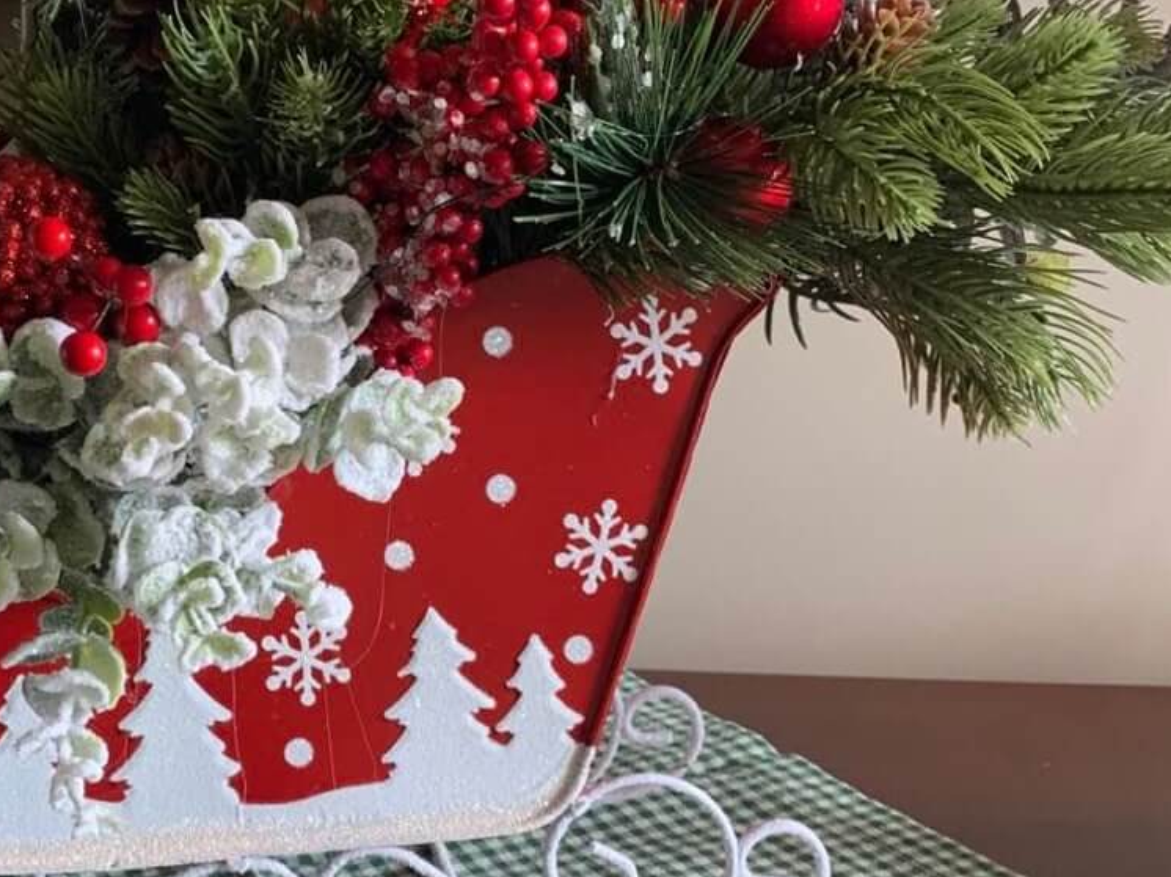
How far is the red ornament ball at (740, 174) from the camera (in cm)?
58.3
